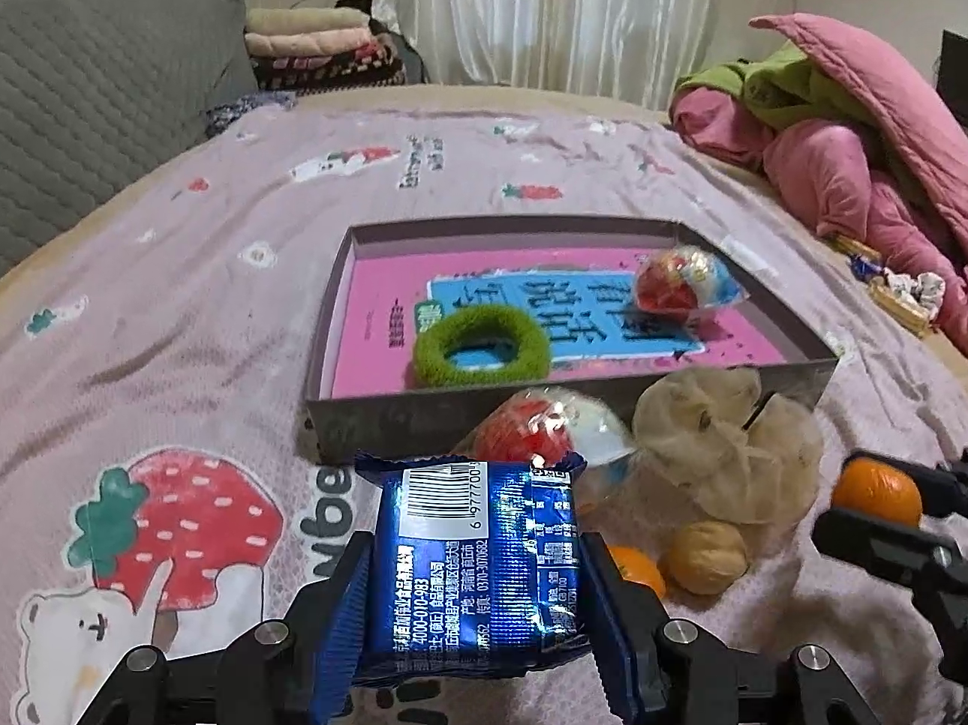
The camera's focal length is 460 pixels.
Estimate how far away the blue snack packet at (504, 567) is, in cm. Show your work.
Real size ≈ 5.0 cm
Endpoints: (370, 573), (580, 564)
Size in pixels = √((580 - 370)² + (573 - 564)²) = 210 px
Distance = focal length · real size / size in pixels = 460 · 5.0 / 210 = 11.0 cm
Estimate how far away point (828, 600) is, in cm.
15.6
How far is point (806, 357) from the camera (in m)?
0.249
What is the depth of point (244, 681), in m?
0.061
